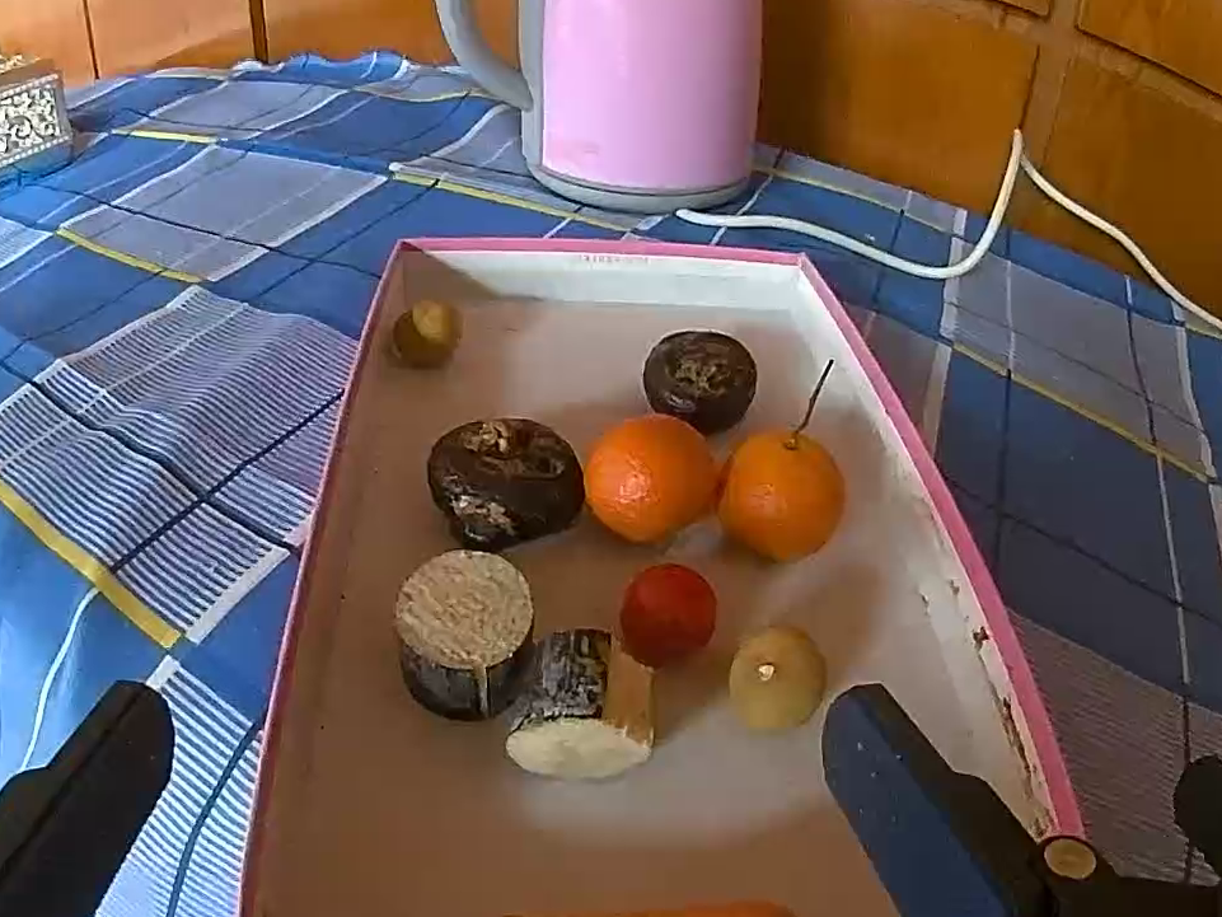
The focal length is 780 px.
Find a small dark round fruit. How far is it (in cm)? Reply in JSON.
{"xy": [696, 377], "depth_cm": 27.3}
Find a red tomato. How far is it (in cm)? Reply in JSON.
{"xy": [668, 606], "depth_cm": 19.6}
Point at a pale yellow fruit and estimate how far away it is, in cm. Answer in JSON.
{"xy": [773, 674], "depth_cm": 17.9}
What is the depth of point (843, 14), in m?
0.460
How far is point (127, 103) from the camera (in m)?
0.690
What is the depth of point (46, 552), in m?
0.239
